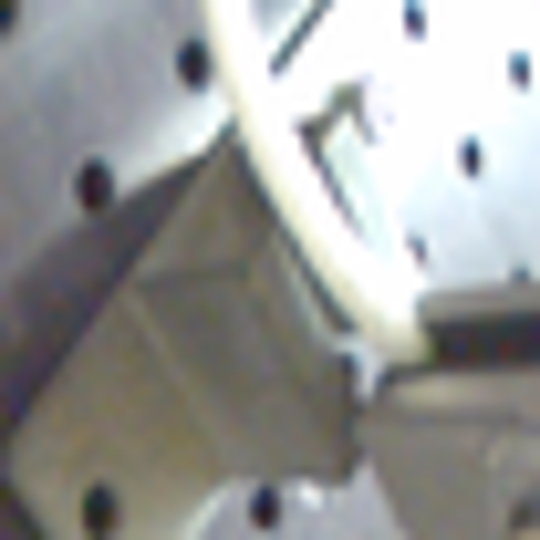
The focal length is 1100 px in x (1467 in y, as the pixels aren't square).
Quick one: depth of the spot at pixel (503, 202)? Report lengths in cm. Somewhere near 22.0 cm.
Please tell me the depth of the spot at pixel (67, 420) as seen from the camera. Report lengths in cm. 14.8 cm, roughly.
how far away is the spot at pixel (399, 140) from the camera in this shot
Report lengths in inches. Estimated at 7.8 in.
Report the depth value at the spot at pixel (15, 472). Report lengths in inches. Close to 5.6 in.
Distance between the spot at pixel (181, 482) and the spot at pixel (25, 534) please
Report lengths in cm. roughly 2.5 cm
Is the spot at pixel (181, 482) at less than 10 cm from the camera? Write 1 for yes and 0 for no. 0
